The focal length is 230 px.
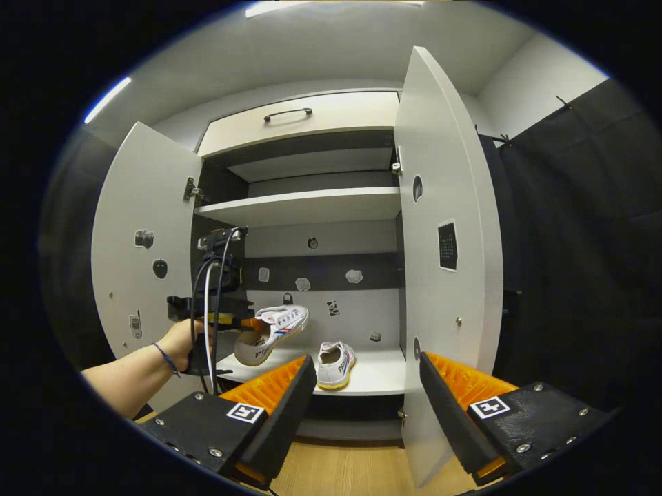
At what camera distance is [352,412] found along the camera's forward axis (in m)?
0.468

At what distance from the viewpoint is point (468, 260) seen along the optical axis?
12.9 cm

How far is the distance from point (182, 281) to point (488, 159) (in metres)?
1.244

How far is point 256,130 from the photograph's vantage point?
0.463m

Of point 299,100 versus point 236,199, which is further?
point 236,199

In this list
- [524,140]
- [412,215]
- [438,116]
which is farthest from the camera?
[524,140]

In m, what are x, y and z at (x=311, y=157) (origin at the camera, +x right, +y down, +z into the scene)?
(-0.064, -0.296, 0.586)

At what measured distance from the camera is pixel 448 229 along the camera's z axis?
0.166 metres

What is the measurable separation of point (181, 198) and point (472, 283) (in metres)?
0.581

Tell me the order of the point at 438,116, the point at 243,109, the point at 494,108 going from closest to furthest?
the point at 438,116 < the point at 243,109 < the point at 494,108

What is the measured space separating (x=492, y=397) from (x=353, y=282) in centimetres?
66.1

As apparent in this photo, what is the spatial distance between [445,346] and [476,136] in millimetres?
205

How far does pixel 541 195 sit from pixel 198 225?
123.1 centimetres

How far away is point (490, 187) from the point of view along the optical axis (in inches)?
4.33

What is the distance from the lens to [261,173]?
68.9 centimetres

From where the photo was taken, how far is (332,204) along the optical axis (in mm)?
502

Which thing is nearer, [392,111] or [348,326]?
[392,111]

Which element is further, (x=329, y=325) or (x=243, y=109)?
(x=329, y=325)

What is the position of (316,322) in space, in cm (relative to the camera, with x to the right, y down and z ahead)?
(-5.8, 29.3, 72.4)

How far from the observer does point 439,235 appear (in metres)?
0.191

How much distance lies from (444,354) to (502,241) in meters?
0.795

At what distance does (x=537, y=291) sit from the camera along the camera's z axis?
1.905ft

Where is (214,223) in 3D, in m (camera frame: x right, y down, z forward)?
(-0.344, -0.082, 0.578)
